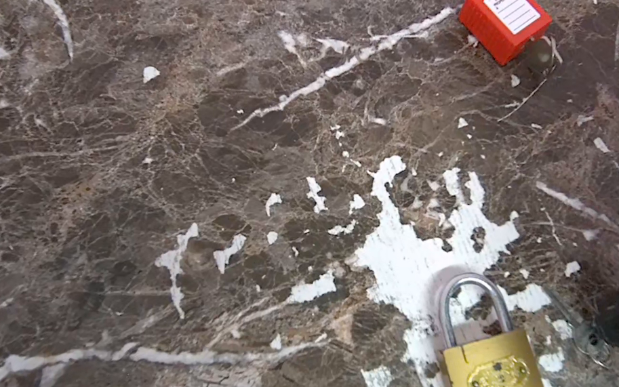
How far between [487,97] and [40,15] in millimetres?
275

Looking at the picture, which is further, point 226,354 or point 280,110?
point 280,110

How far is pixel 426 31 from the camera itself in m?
0.31

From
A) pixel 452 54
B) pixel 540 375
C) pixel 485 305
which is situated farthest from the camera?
pixel 452 54

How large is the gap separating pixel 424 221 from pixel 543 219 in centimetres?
7.6

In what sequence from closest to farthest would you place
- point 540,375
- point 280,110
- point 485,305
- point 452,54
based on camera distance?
point 540,375
point 485,305
point 280,110
point 452,54

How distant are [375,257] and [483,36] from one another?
0.16 m

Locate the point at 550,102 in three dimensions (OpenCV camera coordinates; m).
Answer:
(0.162, -0.057, 0.297)

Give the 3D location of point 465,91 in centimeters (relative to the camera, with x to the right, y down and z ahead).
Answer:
(10.2, -6.2, 29.3)

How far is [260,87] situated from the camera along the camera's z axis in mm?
278

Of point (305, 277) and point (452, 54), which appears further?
point (452, 54)

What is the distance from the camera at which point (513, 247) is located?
258 mm

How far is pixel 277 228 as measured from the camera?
0.25 metres

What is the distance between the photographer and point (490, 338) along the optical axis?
0.728 feet

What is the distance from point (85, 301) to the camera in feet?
0.75

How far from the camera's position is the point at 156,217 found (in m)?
0.24

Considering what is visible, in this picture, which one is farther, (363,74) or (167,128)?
(363,74)

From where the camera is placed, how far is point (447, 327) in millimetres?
229

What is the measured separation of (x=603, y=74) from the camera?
309mm

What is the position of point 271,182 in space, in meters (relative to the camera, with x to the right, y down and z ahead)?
(-0.020, -0.005, 0.258)

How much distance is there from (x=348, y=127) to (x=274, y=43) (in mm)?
69

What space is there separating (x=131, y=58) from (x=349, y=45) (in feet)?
0.43

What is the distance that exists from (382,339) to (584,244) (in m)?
0.14
